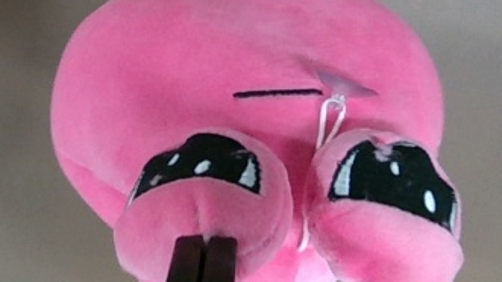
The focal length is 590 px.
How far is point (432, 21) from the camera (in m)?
0.442
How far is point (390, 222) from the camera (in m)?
0.168
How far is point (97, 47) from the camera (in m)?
0.234
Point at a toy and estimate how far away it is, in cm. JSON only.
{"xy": [249, 102], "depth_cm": 21.3}
